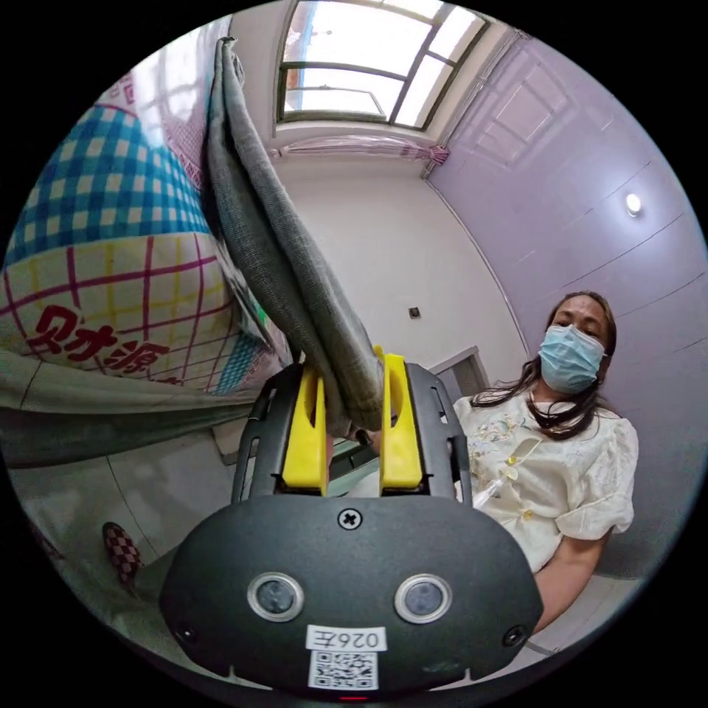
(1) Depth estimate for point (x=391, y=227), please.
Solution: Around 168.0 centimetres.
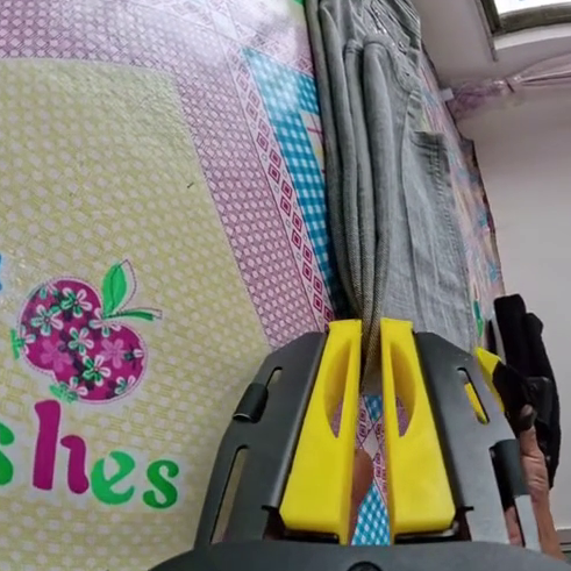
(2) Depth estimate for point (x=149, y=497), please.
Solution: Around 9.1 centimetres.
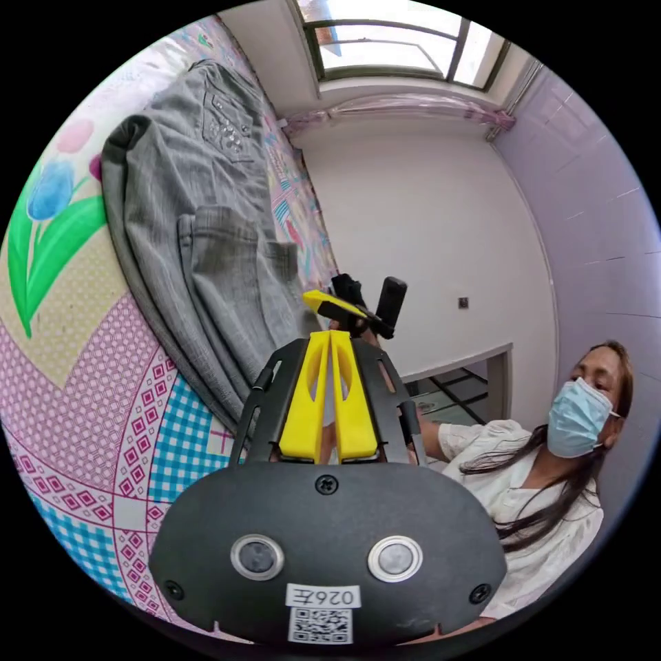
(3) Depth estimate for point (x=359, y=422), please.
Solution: Around 7.1 centimetres.
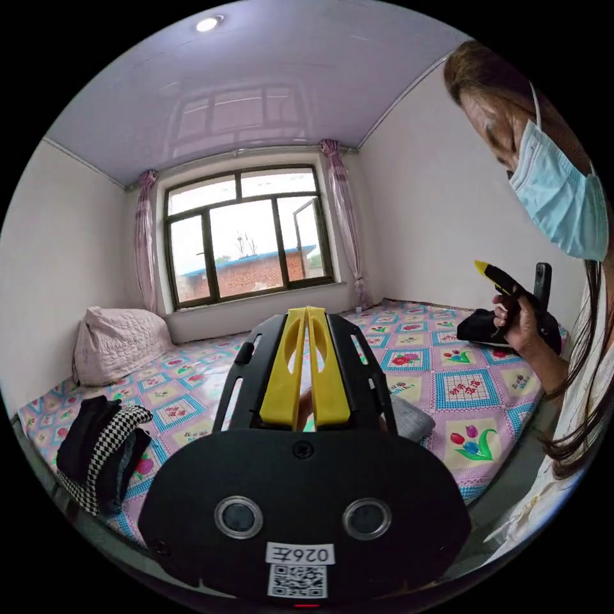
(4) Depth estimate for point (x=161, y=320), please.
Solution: Around 150.8 centimetres.
